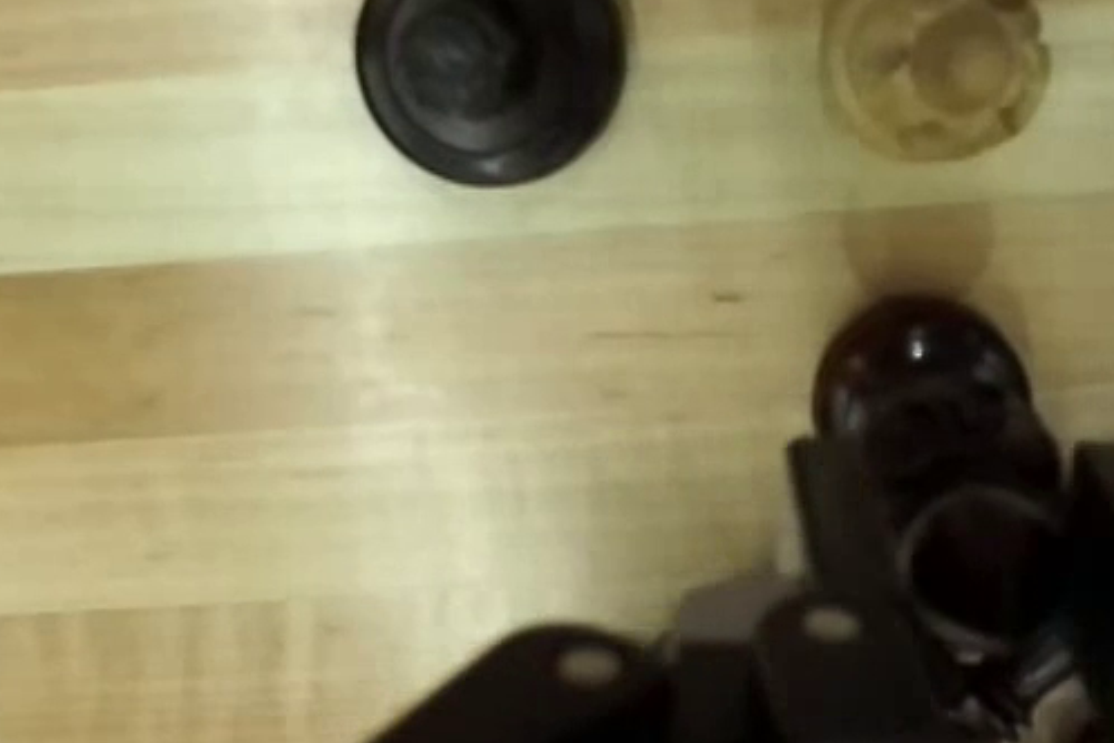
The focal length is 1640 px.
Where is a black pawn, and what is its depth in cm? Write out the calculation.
Position in the image: (486, 36)
Endpoints: (356, 52), (625, 52)
Size in the image = 625 − 356 = 269 px
True size ≈ 3.5 cm
Depth = focal length × true size / size in the image = 1640 × 3.5 / 269 = 21.3 cm
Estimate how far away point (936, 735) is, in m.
0.105
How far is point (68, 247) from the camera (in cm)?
23.7
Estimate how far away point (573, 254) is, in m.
0.233
